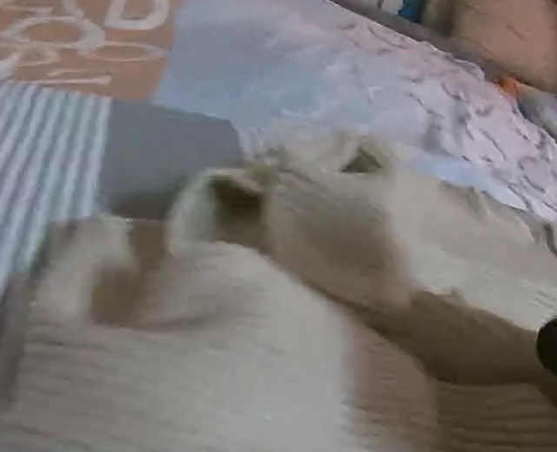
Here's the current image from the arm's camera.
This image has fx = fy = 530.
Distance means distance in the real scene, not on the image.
Input: Compute the norm of the vector from the point at (109, 128) to the point at (272, 439). Tell me briefly.
Output: roughly 0.239 metres
Input: Compute the norm of the vector from the point at (214, 188) to the point at (263, 347). Tell me briefly.
Output: roughly 0.098 metres
Input: Compute the norm of the vector from the point at (16, 287) to the point at (492, 9). Tell me briefly.
Output: roughly 2.480 metres
Input: Which is farther from the spot the photo was taken from, the point at (422, 164) or the point at (109, 128)? Tell me briefly.
Output: The point at (422, 164) is further away.
Input: Let me know the depth of the point at (16, 287). Tell me briefly.
Output: 0.191 metres or so.
Input: Can you tell how far the point at (214, 188) is from the camera? Tell me briefly.
Output: It's 0.233 metres away.
Input: How far away does the point at (272, 439) sit from the point where this was shot? Tell me briefly.
Output: The depth is 0.135 metres.
